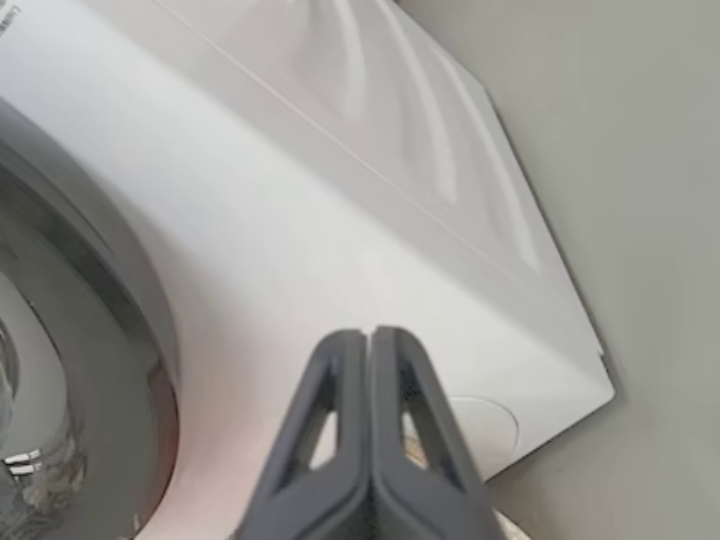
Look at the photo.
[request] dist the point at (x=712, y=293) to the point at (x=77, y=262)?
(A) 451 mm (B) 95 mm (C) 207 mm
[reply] A
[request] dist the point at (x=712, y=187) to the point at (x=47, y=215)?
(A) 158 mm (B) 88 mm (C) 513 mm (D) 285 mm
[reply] C
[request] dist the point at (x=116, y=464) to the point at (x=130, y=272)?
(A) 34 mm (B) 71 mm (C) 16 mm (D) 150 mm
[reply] D
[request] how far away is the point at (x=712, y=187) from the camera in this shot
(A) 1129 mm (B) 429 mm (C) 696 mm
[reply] C
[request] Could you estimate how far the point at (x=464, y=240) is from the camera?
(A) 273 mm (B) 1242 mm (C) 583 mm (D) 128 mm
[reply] C
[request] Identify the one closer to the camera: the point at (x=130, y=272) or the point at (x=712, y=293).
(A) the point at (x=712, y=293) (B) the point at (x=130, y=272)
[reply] B
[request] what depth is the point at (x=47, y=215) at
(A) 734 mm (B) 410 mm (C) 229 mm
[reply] B
